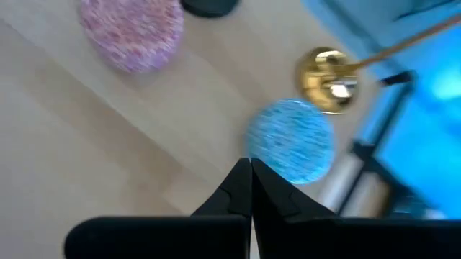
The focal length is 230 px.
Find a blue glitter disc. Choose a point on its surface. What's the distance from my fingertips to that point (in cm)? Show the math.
Where the fingertips would meet: pixel (252, 167), depth: about 10.9 cm
Blue glitter disc: pixel (290, 140), depth: about 16.0 cm
Ahead = object depth - fingertip depth = 16.0 - 10.9 = 5.1 cm
Right of the fingertips: about 3.1 cm
Down from the fingertips: about -1.0 cm
Total distance = sqrt(ahead^2 + right^2 + down^2) = sqrt(5.1^2 + 3.1^2 + (-1.0)^2) = 6.1 cm
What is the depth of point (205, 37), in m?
0.191
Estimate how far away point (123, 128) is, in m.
0.299
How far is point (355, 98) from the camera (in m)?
0.225
